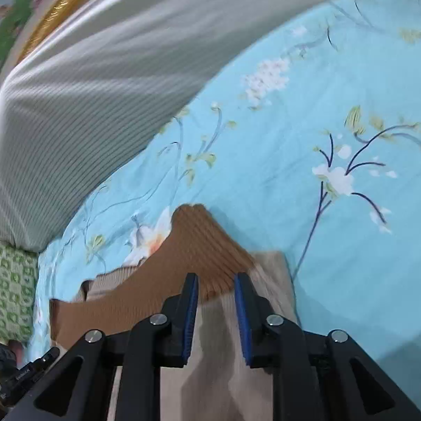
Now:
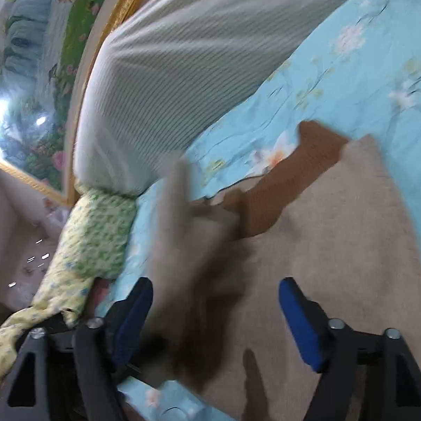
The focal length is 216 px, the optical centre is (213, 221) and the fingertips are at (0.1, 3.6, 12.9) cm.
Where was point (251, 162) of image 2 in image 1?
[131, 244]
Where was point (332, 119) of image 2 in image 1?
[224, 205]
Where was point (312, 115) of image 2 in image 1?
[198, 193]
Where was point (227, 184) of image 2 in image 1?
[106, 270]
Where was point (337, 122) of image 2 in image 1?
[230, 211]
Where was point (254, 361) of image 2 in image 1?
out of view
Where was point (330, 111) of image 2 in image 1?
[222, 190]
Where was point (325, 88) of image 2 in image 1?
[221, 151]
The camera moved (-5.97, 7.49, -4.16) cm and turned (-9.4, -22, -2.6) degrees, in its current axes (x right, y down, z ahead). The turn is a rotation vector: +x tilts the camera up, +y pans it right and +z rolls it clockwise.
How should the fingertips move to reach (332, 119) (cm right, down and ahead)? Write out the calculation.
In image 1: (224, 205)
Lens distortion: too large to triangulate
Depth ~ 19.7 cm
Right of the camera ~ 13.4 cm
Down from the camera ~ -11.5 cm
From the fingertips = (right, down, depth) - fingertips = (13.4, -11.5, 19.7) - (0.1, 3.6, 12.9) = (13.3, -15.1, 6.8) cm
Between the fingers? no
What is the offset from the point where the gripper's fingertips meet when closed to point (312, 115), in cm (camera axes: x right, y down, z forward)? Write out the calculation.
In image 1: (198, 193)
Lens distortion: too large to triangulate
Depth ~ 23.0 cm
Right of the camera ~ 12.5 cm
Down from the camera ~ -13.5 cm
From the fingertips = (right, down, depth) - fingertips = (12.5, -13.5, 23.0) - (0.1, 3.6, 12.9) = (12.4, -17.1, 10.1) cm
Between the fingers? no
